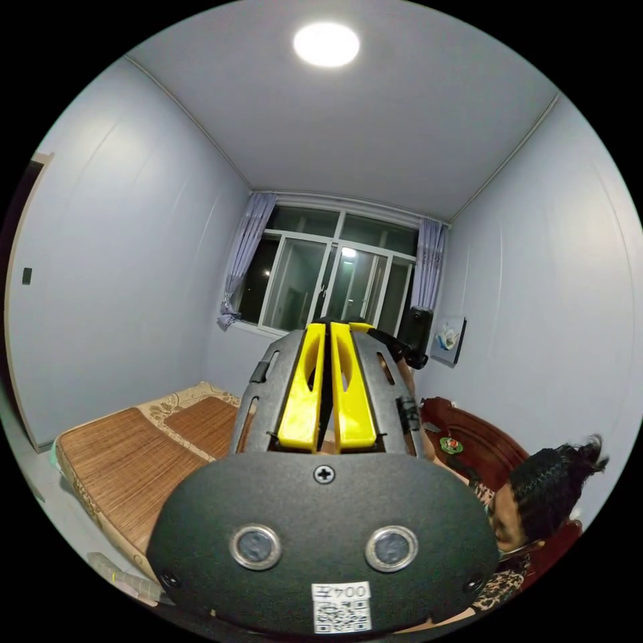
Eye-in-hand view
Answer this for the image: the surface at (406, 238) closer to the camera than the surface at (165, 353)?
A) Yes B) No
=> B
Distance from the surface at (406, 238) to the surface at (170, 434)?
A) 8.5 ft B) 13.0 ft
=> B
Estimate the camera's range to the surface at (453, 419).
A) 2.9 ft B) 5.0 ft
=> B
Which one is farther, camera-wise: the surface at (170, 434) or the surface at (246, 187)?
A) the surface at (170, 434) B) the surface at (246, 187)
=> B
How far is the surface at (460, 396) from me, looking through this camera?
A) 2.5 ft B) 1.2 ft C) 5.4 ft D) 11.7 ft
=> C
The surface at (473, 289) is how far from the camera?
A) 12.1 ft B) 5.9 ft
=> B
